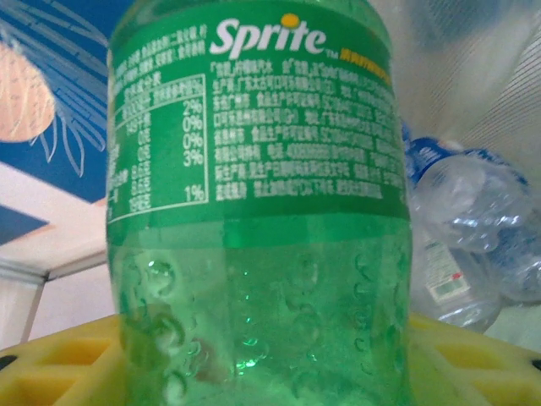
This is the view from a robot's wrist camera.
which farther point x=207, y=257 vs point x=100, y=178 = point x=100, y=178
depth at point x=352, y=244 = 2.4 inches
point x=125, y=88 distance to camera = 2.6 inches
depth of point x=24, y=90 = 14.1 inches
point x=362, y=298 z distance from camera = 2.4 inches
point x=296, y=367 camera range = 2.2 inches
